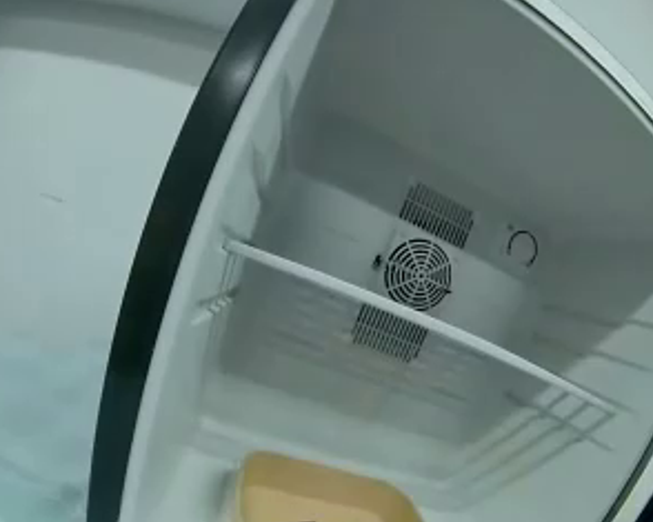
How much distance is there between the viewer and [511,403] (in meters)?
0.36

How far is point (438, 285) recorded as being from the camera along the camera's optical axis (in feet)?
1.26

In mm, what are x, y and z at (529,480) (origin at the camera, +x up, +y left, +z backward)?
(-225, -226, -276)

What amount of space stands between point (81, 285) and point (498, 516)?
887 millimetres

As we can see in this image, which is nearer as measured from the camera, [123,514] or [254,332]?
[123,514]

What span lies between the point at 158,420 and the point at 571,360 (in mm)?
397

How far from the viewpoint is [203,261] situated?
0.15 m

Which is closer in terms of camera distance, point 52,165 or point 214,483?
point 214,483

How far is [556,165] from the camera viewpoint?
279mm

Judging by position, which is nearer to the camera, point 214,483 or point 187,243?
point 187,243

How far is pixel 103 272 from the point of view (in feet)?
2.23

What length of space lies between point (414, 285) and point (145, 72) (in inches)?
29.98

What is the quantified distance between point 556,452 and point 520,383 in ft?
0.34

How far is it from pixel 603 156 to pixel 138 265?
0.33 m

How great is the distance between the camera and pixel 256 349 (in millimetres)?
357

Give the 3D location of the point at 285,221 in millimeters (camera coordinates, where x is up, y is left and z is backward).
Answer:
(43, 43, -359)

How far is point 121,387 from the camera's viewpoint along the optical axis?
5.56 inches

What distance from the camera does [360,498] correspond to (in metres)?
0.27

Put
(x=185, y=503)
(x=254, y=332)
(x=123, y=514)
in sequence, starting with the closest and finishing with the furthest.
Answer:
1. (x=123, y=514)
2. (x=185, y=503)
3. (x=254, y=332)

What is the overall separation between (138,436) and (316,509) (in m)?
0.20

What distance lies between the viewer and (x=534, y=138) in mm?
264

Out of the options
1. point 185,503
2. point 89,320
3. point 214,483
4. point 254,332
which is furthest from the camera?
point 89,320

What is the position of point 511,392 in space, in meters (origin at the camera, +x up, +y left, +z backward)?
(-0.156, -0.238, -0.370)
